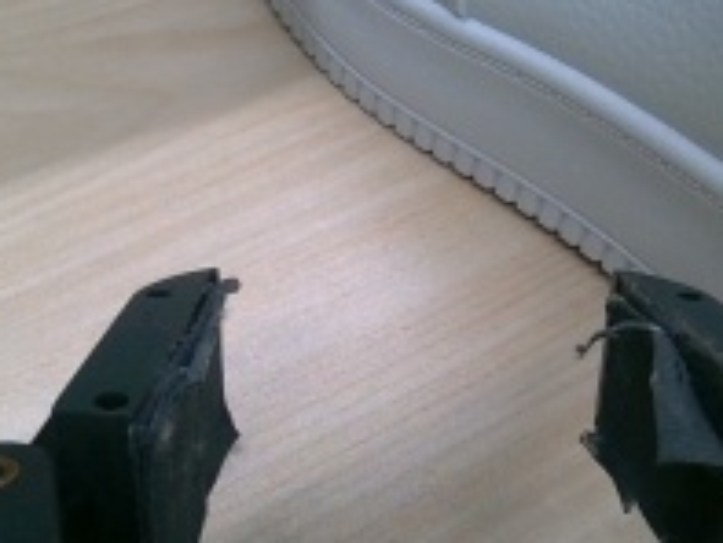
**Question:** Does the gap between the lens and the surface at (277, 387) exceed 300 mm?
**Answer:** no

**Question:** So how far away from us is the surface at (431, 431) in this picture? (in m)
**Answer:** 0.126 m

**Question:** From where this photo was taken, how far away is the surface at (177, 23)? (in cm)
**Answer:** 18.4 cm

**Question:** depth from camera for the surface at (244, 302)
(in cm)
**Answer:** 13.8 cm

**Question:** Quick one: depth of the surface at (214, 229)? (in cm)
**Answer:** 14.8 cm

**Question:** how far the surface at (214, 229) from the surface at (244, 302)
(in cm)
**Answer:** 1.8 cm

